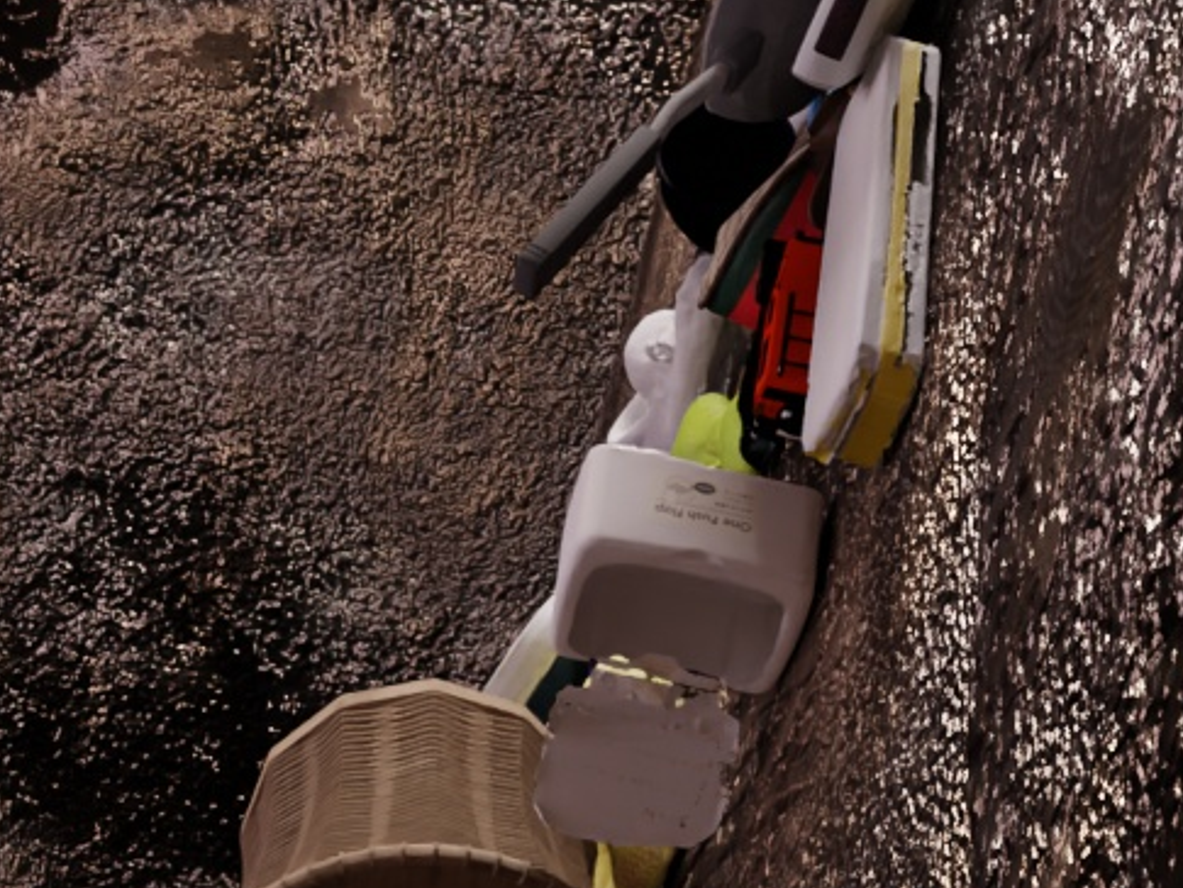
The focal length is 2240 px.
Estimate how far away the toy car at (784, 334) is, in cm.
94.5
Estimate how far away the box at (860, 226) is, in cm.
89.4
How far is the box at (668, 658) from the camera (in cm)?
98.1
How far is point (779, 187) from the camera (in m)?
1.038
